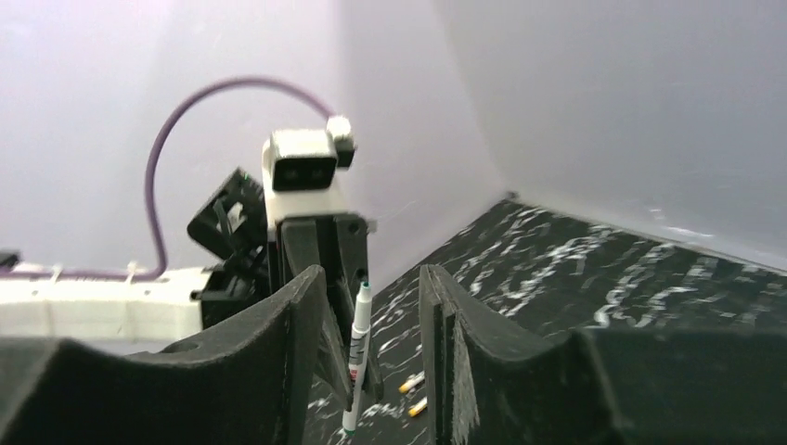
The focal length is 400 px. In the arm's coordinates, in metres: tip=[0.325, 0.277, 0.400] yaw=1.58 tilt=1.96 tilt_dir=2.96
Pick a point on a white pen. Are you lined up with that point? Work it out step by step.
White pen: at (362, 320)
Spot straight below the gripper: below the image
Error right in the image: about -0.038 m
Error up in the image: about 0.064 m
Image right, in the arm's axes = (cos(yaw), sin(yaw)) = (cos(1.58), sin(1.58)) = (-0.009, 1.000)
Image up, in the arm's axes = (-sin(yaw), cos(yaw)) = (-1.000, -0.009)
Move = error right * image right + error up * image up = -0.038 * (-0.009, 1.000) + 0.064 * (-1.000, -0.009) = (-0.064, -0.039) m
New position = tip + move = (0.325, 0.277) + (-0.064, -0.039) = (0.261, 0.238) m
Length of the move = sqrt((-0.064)^2 + (-0.039)^2) = 0.075 m
Lined up (within 0.02 m)? 0.075 >= 0.02, so no
